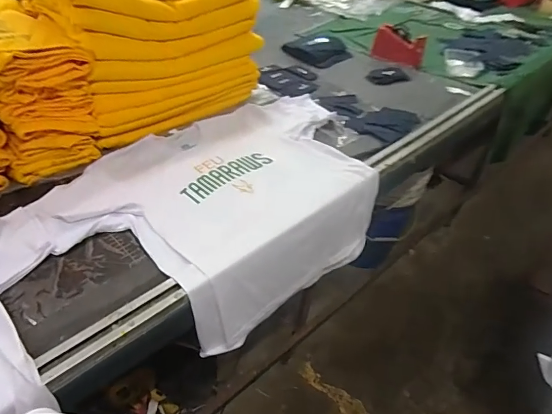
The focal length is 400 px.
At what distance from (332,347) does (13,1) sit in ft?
5.06

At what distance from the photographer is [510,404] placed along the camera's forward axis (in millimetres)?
1738

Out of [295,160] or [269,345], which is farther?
[269,345]

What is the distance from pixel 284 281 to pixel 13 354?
55.0cm

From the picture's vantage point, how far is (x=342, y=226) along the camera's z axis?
1.02 meters

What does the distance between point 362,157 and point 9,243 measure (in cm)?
88.1

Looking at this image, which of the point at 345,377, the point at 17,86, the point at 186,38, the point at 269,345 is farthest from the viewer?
the point at 345,377

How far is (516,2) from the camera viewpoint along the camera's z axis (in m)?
2.35

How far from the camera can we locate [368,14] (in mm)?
2098

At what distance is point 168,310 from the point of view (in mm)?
696

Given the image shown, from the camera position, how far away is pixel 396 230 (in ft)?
5.73

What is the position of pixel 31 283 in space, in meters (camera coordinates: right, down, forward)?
(-0.475, 0.147, 0.717)

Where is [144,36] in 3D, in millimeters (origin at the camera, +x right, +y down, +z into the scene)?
(-344, -435, 1063)

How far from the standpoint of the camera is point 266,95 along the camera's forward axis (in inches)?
54.10

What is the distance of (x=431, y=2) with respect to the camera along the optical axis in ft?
7.41

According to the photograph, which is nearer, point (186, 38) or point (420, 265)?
point (186, 38)

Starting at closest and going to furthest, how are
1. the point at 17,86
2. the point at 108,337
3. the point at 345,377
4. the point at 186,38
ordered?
1. the point at 108,337
2. the point at 17,86
3. the point at 186,38
4. the point at 345,377

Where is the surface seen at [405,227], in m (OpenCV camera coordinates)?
(0.540, 0.097, 1.763)

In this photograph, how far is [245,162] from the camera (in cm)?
108.4

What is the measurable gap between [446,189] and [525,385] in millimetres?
1006

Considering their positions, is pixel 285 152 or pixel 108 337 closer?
pixel 108 337

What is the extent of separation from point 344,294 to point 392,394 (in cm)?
40.2

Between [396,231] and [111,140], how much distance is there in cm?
120.3
